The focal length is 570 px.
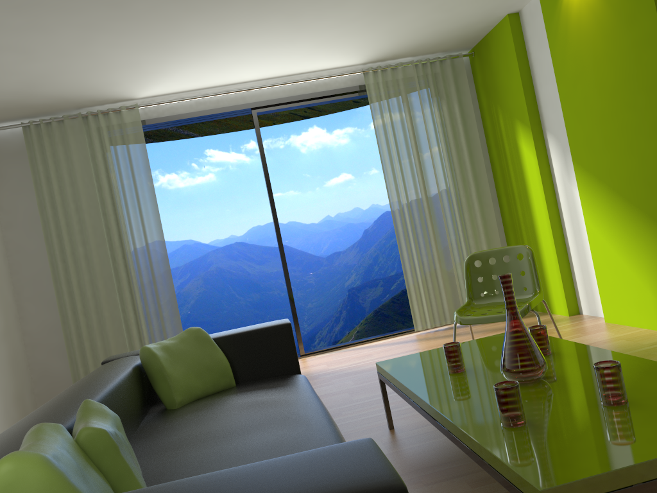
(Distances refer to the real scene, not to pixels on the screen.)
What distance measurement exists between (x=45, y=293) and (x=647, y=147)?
4.92 meters

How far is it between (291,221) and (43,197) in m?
6.85

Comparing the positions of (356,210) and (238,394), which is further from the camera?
(356,210)

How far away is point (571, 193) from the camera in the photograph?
463 centimetres

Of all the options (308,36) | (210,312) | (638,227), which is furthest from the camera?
(210,312)

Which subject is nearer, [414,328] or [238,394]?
[238,394]

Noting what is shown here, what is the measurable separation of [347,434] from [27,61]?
10.7 feet

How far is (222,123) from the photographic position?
11.5 metres

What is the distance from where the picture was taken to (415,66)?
5.56 m

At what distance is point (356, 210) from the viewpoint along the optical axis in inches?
459

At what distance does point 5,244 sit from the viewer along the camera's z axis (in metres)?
5.09

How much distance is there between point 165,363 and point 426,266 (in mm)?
3294

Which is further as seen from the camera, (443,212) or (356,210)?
(356,210)

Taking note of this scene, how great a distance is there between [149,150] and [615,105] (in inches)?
360

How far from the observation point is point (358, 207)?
38.3ft

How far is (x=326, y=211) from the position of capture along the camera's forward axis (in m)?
11.7

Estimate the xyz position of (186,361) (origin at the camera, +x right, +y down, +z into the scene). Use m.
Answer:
(-0.70, 0.56, 2.79)

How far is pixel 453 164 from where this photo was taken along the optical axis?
5580 mm

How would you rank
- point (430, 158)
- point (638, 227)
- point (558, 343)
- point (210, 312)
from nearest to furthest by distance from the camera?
point (558, 343) → point (638, 227) → point (430, 158) → point (210, 312)

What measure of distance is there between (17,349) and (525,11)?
5.20m

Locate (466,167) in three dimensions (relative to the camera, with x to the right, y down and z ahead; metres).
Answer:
(1.35, -0.78, 5.58)

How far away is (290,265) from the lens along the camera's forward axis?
11631 millimetres

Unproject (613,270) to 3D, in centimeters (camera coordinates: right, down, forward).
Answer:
(207, 17, 413)
